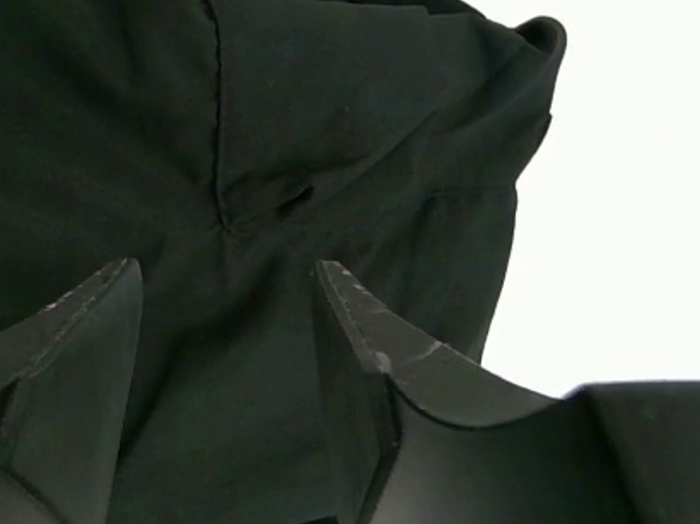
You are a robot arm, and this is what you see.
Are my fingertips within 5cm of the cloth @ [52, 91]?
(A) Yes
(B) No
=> B
